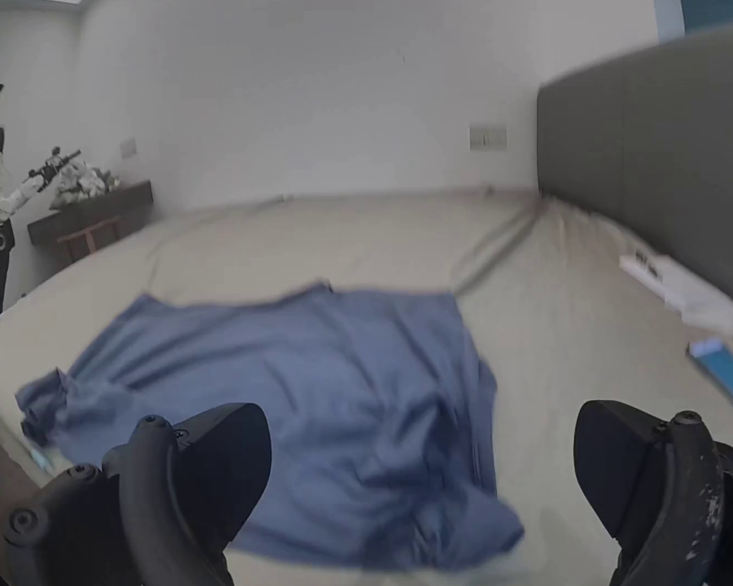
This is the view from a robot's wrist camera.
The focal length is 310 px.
depth of the point at x=173, y=273 relative to the shirt at x=308, y=396, how much more
Answer: 41.1 cm
the depth at the point at x=340, y=286?
Answer: 57.3 cm
What's the camera's distance to the point at x=647, y=387?
Answer: 23.9 cm
